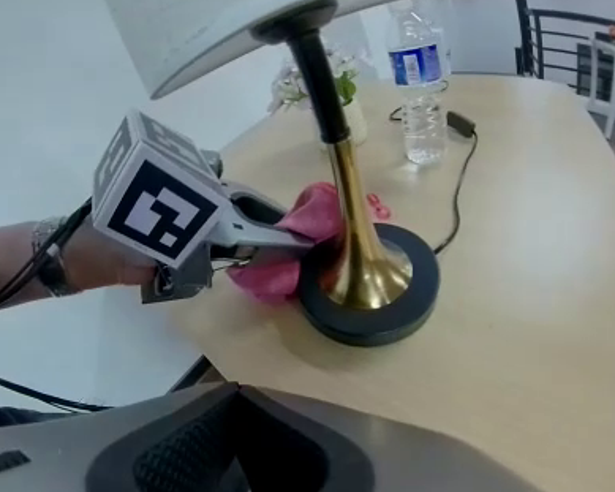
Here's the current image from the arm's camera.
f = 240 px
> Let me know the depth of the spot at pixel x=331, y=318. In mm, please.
I'd estimate 200 millimetres.
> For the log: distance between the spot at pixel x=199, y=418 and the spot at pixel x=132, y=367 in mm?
I get 939 millimetres.
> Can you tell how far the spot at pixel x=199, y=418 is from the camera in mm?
Roughly 64 millimetres.
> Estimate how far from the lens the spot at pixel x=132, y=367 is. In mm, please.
663 millimetres.
